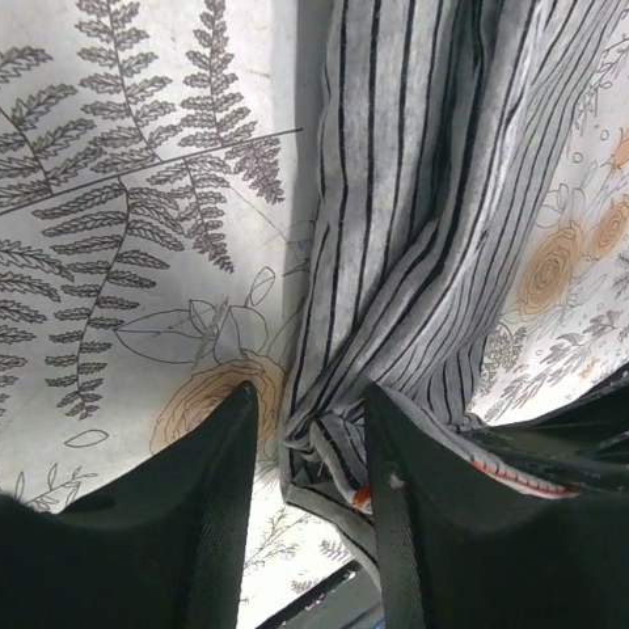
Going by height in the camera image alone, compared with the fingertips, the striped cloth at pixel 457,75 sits higher.
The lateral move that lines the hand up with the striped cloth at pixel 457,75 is 34 millimetres to the right.
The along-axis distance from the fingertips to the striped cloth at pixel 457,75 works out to 45 millimetres.
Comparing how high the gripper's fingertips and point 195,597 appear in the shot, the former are higher.
